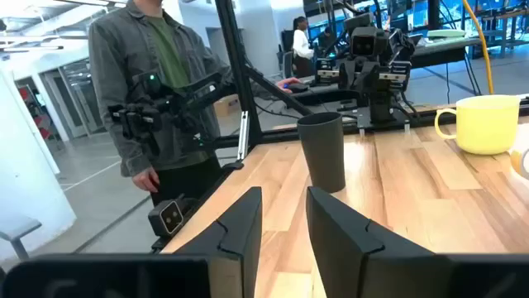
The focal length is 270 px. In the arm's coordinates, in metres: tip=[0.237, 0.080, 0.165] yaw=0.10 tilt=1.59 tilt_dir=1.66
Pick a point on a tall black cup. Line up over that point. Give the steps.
Tall black cup: at (320, 129)
Where the gripper would land: below the image
Gap right in the image ≈ 0.070 m
Gap up in the image ≈ 0.325 m
Image right, in the arm's axes = (cos(yaw), sin(yaw)) = (cos(0.10), sin(0.10)) = (0.995, 0.100)
Image up, in the arm's axes = (-sin(yaw), cos(yaw)) = (-0.100, 0.995)
Move = gap right * image right + gap up * image up = 0.070 * (0.995, 0.100) + 0.325 * (-0.100, 0.995) = (0.037, 0.330) m
Target = tip + move = (0.237, 0.080) + (0.037, 0.330) = (0.274, 0.410) m
Length of the move = sqrt(0.037^2 + 0.330^2) = 0.332 m
Lined up to begin with (within 0.02 m)? 0.332 >= 0.02, so no
